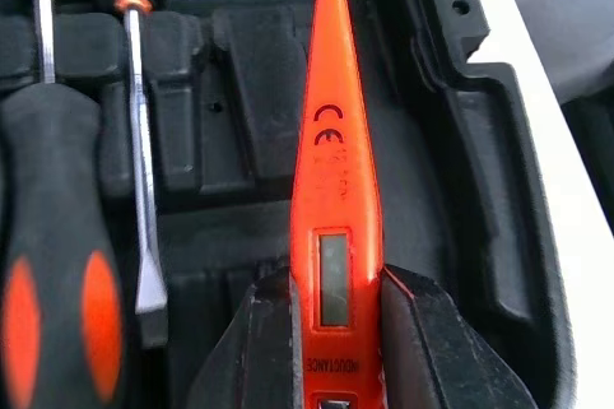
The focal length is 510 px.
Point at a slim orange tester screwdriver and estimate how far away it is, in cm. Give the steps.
Location: (334, 205)
Edge pixels: (289, 253), (382, 251)
Apparent span = √((382 - 289)² + (253 - 251)²) = 93 px
Physical span ≈ 1.7 cm
Depth = focal length · physical span / apparent span = 510 · 1.7 / 93 = 9.3 cm
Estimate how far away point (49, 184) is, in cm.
11.6
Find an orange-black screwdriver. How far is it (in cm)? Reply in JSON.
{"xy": [59, 371], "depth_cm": 10.2}
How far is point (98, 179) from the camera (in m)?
0.123
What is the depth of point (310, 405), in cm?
9.1
